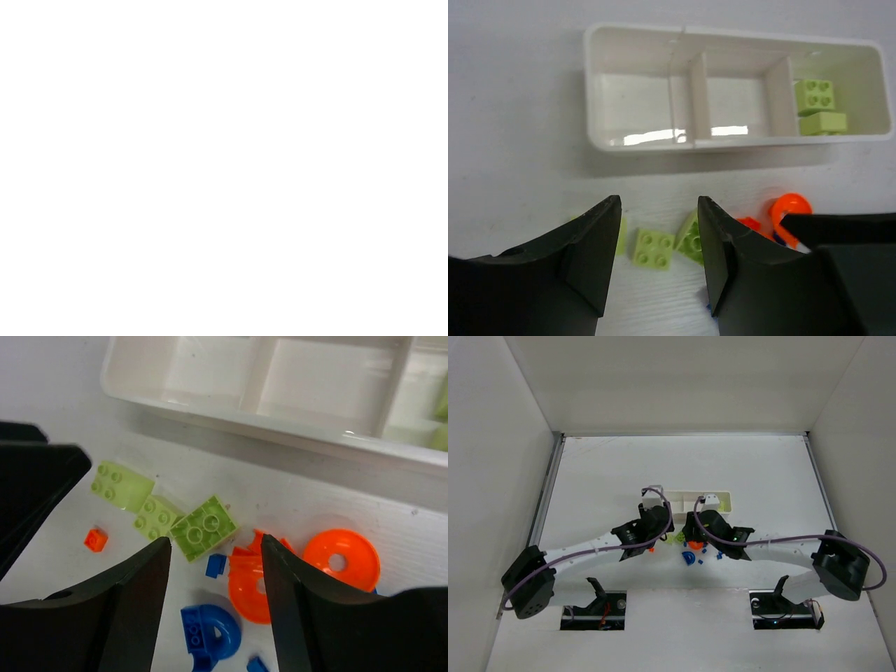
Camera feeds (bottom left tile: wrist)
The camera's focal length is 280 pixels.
> What is the projected distance from the fingertips to the green brick near (x=204, y=527) along the approach direction? Reply in plain English.
3.8 centimeters from the fingertips.
> Would the tiny orange brick near (x=95, y=538) remain out ahead of the end effector after it moves 14 centimeters forward? Yes or no?
No.
> Need the left-right offset of the blue arch near (x=210, y=630) wrt the fingertips. Reply in plain English.
Estimate: 0.6 centimeters left.
> How far are the fingers' ends from the small blue brick near (x=216, y=565)? Reply in plain English.
The fingertips are 6.4 centimeters from the small blue brick near (x=216, y=565).
> Is the gripper currently to the right of the green brick near (x=204, y=527), so that it must move left? Yes or no?
Yes.
> For the tiny orange brick near (x=95, y=538), what's the left/right correction for the gripper? Reply in plain English.
I'd say 11.3 centimeters left.
